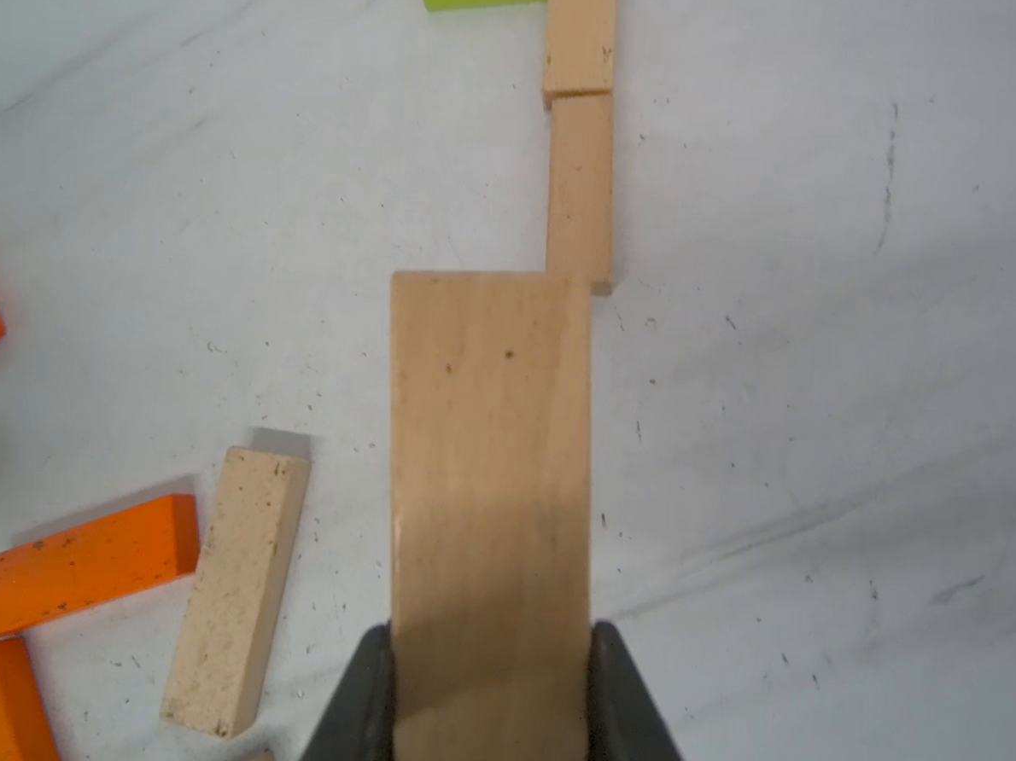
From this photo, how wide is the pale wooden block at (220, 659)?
3.2 cm

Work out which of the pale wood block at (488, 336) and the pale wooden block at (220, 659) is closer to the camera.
The pale wood block

